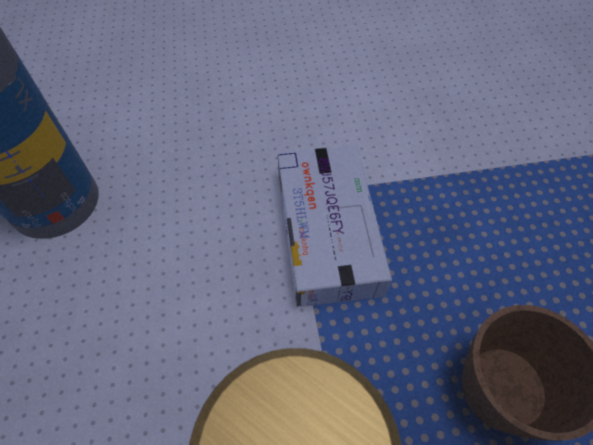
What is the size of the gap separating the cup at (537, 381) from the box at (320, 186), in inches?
2.1
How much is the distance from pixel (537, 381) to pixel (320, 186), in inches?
6.8
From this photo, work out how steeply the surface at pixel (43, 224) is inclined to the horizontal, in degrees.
89
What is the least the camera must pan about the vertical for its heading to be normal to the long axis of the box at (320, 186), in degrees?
83
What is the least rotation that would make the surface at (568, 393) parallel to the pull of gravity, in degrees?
12
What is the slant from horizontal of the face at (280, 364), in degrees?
0
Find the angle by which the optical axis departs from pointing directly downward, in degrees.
32
